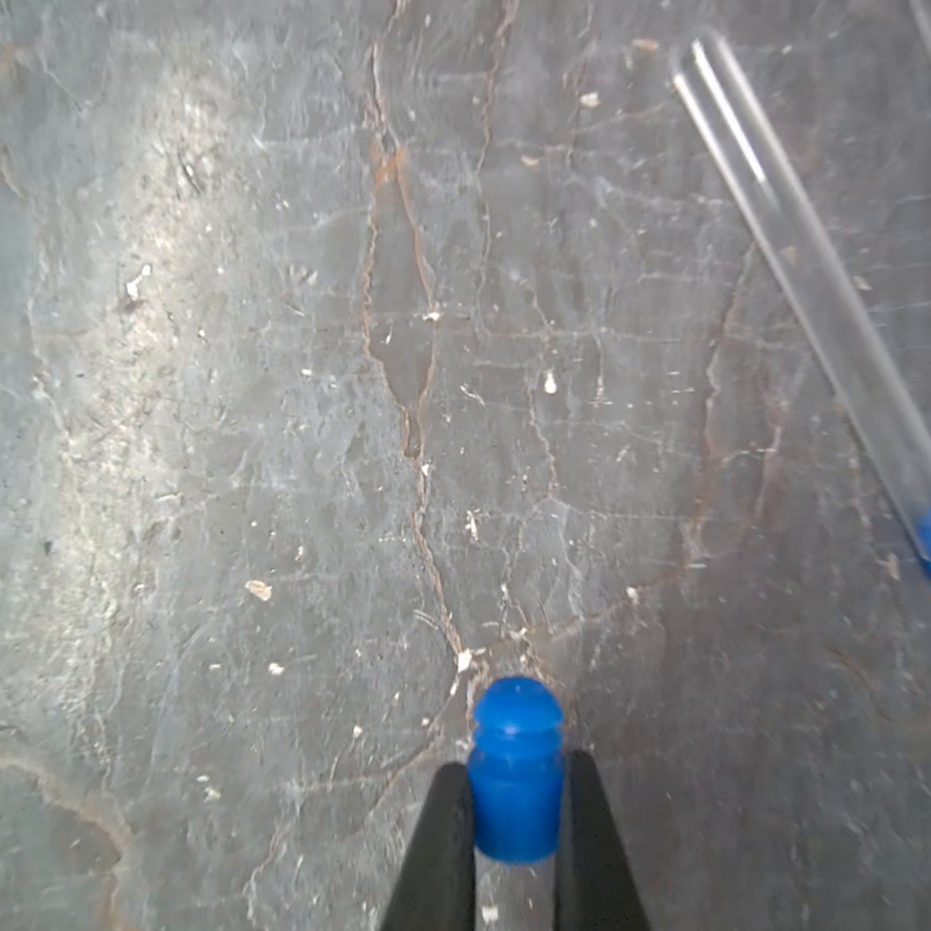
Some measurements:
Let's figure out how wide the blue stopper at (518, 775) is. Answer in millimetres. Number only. 15
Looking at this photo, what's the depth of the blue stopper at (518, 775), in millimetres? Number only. 92
